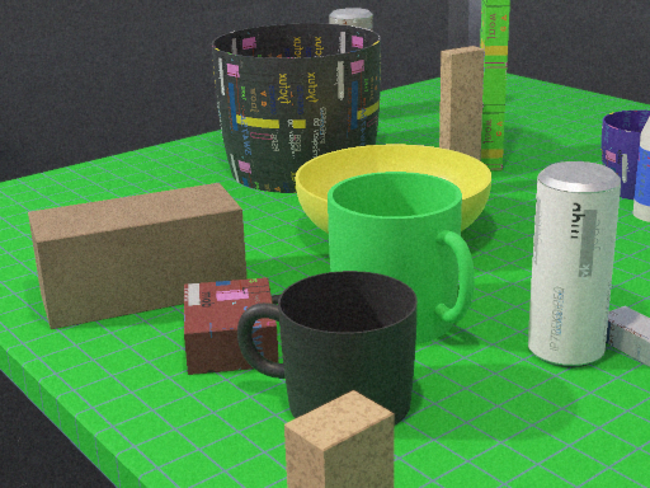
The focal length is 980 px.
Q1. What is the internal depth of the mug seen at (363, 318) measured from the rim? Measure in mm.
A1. 70

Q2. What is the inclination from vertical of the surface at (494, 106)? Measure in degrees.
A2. 0

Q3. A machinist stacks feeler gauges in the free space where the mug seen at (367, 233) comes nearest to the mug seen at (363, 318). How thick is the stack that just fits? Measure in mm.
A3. 31

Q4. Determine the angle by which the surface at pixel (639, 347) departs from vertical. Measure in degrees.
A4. 0

